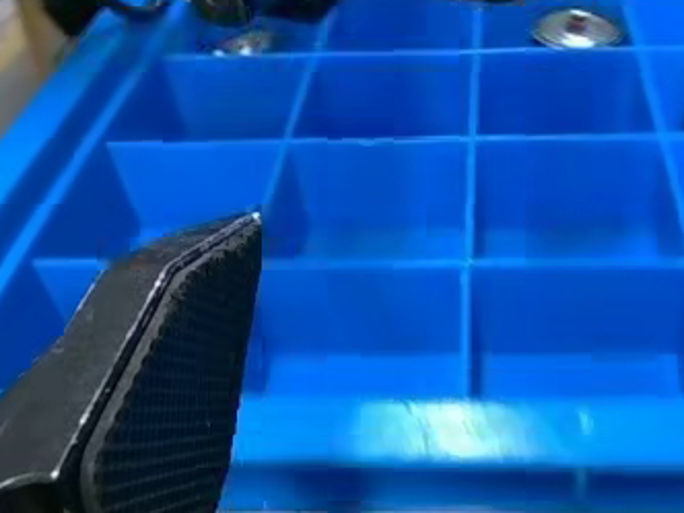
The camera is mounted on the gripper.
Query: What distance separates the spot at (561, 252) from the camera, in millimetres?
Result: Roughly 229 mm
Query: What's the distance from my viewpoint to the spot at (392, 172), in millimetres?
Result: Roughly 234 mm
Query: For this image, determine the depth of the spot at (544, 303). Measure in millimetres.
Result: Roughly 196 mm
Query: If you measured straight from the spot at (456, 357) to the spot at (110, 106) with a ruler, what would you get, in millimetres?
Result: Roughly 132 mm
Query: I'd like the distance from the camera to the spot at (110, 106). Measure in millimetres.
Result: Roughly 256 mm
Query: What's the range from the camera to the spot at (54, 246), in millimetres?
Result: Roughly 222 mm
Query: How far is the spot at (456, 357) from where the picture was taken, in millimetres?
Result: Roughly 211 mm
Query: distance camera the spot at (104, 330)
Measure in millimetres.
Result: Roughly 74 mm
